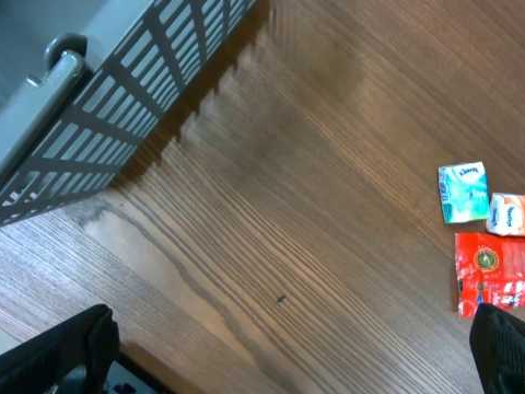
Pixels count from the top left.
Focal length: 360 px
Query: In a straight line, how far is the teal pack from the fingertips in meters?
Result: It measures 0.405m.
Query: Tell me whether the red bag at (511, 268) sits left of the fingers.
Result: no
Query: In the direction the gripper is pointing, how far off is the red bag in meters?
Result: Estimated 0.292m.
